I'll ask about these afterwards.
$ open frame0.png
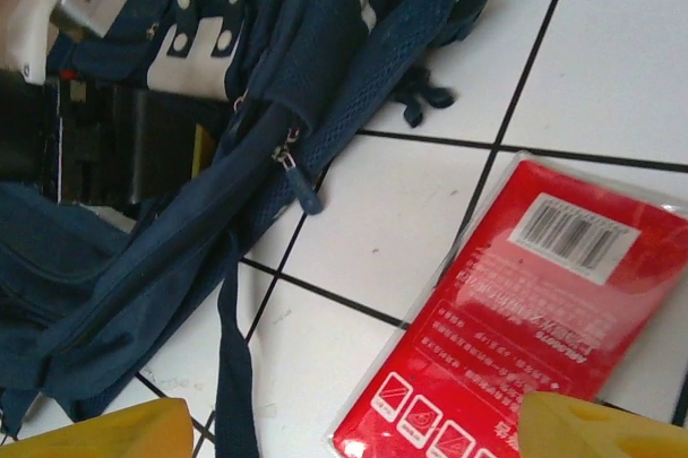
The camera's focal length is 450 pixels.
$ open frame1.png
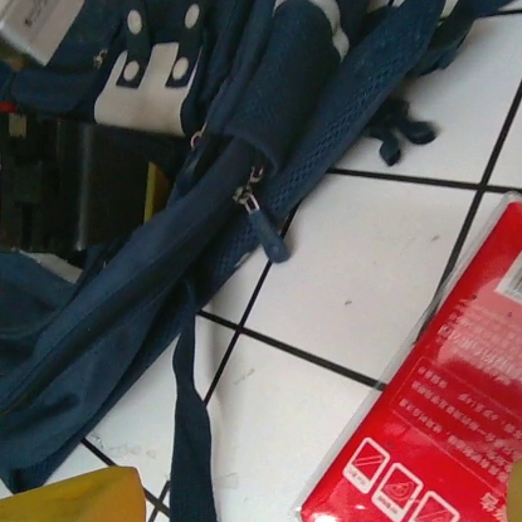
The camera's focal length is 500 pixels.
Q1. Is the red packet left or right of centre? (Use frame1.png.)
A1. right

